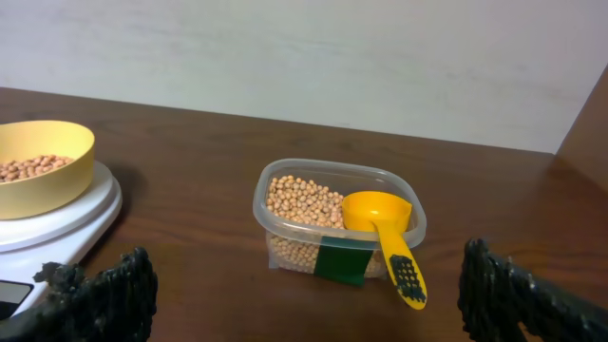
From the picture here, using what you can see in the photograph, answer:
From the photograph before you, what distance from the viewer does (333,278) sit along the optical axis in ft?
0.966

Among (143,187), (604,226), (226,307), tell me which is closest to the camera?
(226,307)

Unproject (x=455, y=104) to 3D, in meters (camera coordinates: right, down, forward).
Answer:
(0.313, -0.133, 0.622)

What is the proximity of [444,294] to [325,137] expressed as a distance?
0.355 m

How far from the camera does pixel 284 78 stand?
57.9cm

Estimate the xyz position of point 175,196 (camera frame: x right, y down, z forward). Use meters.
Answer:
(-0.154, 0.033, 0.377)

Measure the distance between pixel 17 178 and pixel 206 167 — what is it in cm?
20.1

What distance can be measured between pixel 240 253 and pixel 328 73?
1.285ft

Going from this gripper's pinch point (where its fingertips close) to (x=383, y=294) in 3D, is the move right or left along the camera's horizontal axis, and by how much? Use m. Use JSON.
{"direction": "right", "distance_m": 0.078}

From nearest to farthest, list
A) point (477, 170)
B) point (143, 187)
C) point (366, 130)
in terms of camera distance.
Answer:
point (143, 187), point (477, 170), point (366, 130)

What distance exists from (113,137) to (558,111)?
0.856 meters

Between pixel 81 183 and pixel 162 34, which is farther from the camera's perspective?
pixel 162 34

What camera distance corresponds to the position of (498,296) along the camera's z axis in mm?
73

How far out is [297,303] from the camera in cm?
27.0

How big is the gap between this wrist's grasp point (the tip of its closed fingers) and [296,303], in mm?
194

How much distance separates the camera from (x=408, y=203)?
304 millimetres

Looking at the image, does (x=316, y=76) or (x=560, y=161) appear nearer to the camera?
(x=316, y=76)

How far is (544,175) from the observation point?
0.586 meters

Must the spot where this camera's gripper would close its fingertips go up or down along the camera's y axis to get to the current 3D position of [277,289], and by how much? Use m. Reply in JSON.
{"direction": "down", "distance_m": 0.074}

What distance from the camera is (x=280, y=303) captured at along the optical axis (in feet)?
0.880

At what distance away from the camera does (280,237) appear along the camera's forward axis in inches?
10.48

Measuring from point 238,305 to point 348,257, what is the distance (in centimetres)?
10.2

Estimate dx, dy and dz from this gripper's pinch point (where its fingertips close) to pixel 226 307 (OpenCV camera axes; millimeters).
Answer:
(-63, 82, 165)

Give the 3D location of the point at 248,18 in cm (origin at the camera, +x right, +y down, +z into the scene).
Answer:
(-9.0, -25.7, 52.2)

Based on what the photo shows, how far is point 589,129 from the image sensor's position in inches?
24.32

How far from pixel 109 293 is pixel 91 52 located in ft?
2.015

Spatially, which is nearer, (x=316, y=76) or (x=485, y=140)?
(x=316, y=76)
